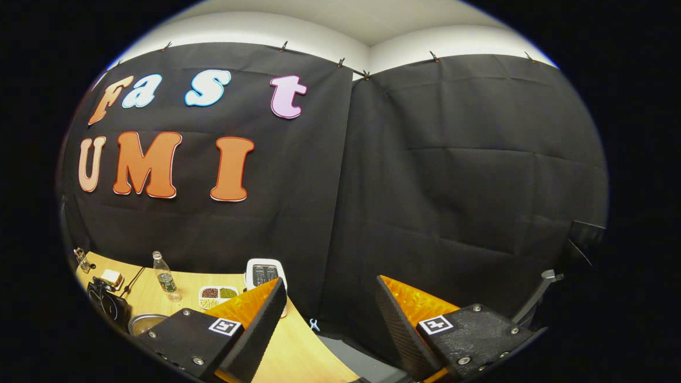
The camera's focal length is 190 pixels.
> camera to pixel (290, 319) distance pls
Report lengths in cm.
Approximately 42.0 cm.
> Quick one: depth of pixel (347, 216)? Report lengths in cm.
It's roughly 90.7 cm from the lens.
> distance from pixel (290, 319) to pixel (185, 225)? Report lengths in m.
I'd say 0.550 m.
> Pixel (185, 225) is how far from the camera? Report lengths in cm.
Roughly 52.1 cm.
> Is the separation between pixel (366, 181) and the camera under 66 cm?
Nope
